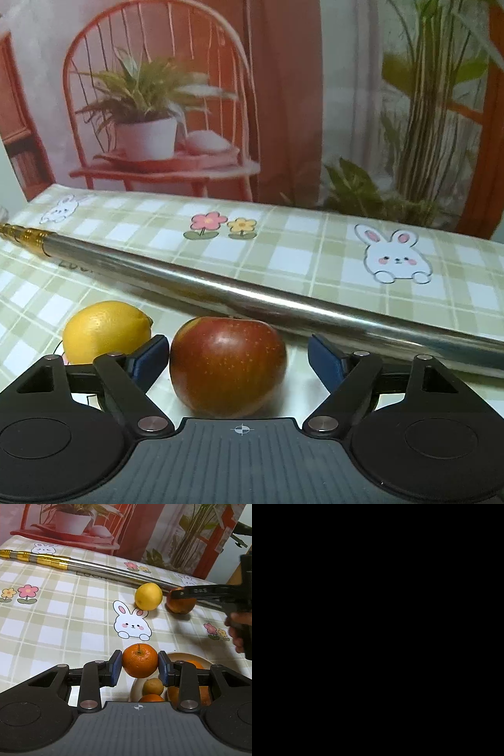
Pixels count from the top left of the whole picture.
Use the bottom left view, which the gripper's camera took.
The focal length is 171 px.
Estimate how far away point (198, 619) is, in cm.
40.5
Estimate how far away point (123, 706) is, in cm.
6.2
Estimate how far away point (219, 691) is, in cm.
6.8
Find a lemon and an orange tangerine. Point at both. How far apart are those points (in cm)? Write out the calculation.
Lemon: at (148, 596), depth ≈ 32.2 cm
Orange tangerine: at (139, 660), depth ≈ 13.5 cm
Gap in the image plane ≈ 7.3 cm
Depth gap = 32.2 − 13.5 = 18.7 cm
Straight-line distance = √(gap in the image plane² + depth gap²) = √(7.3² + 18.7²) = 20.1 cm
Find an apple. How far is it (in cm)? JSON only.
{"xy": [180, 605], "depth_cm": 36.1}
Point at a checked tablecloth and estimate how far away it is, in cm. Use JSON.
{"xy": [28, 619], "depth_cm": 23.1}
